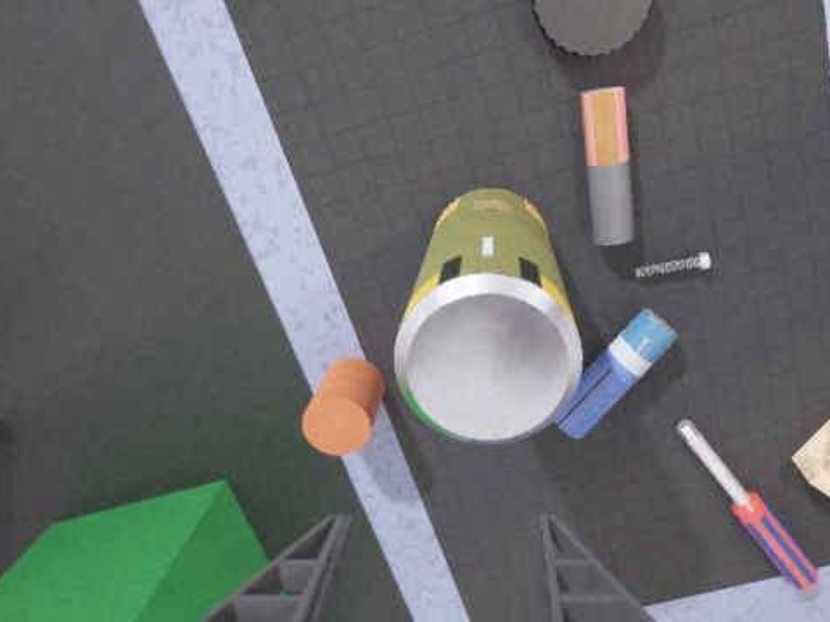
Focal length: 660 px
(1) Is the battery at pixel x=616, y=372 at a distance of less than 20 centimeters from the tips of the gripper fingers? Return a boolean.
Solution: True
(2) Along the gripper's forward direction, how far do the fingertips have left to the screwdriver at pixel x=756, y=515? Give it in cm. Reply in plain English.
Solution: The remaining forward travel before the fingers are even with the screwdriver at pixel x=756, y=515 is 16.3 centimeters.
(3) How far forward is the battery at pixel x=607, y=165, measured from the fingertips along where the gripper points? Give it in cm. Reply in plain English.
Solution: The forward distance from the fingertips along the tool axis to the battery at pixel x=607, y=165 is 14.9 centimeters.
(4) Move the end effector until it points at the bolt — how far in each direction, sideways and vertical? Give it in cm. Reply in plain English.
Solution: The horizontal and vertical correction to target the bolt is 9.7 centimeters right and 2.3 centimeters up.
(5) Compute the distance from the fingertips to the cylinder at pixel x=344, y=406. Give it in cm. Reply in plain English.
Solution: The gap between the jaw tips and the cylinder at pixel x=344, y=406 is about 14.8 centimeters.
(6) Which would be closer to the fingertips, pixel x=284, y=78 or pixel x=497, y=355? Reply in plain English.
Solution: Comparing pixel x=284, y=78 with pixel x=497, y=355, the fingertips are nearer to pixel x=497, y=355.
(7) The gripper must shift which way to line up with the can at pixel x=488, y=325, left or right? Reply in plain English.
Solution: With respect to the fingers, the can at pixel x=488, y=325 is located on the right.
